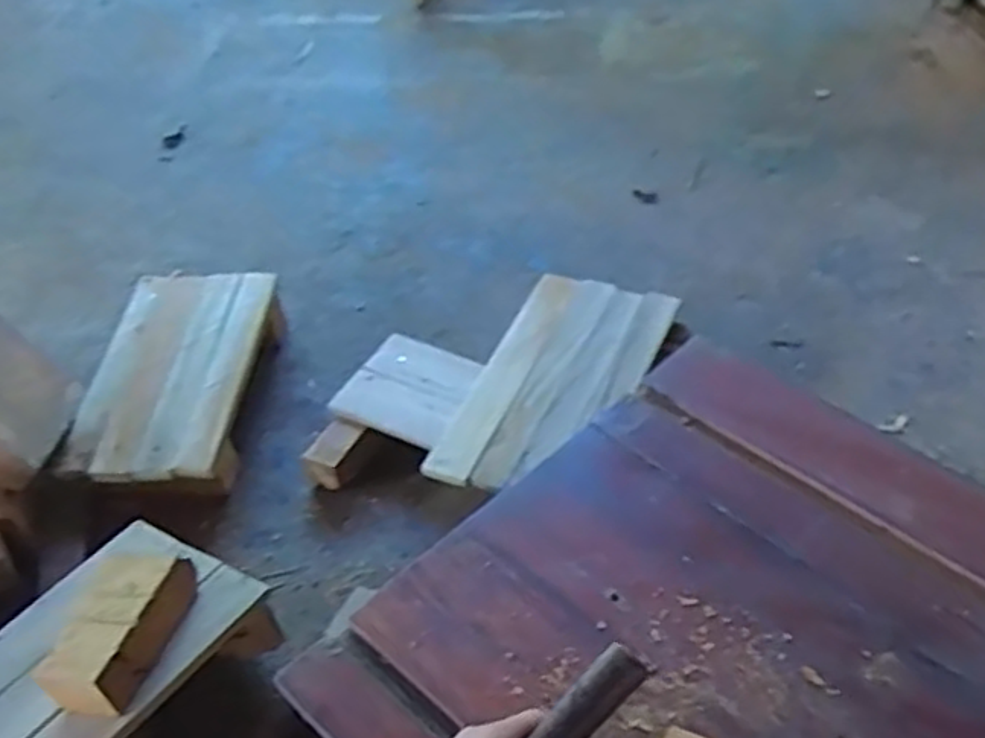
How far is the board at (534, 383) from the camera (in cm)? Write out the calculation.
Endpoints: (421, 471), (679, 302)
Real size: about 33.8 cm
Size in pixels = sqrt((679 - 421)^2 + (471 - 302)^2) = 308 px
Focal length: about 940 px
Depth = focal length * real size / size in pixels = 940 * 33.8 / 308 = 103.2 cm
